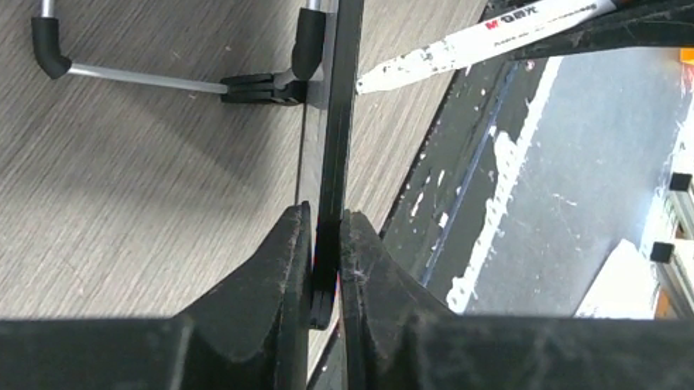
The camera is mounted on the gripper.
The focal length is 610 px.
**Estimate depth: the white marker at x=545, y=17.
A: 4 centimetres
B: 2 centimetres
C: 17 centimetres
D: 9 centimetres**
C: 17 centimetres

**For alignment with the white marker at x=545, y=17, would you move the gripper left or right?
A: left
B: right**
B: right

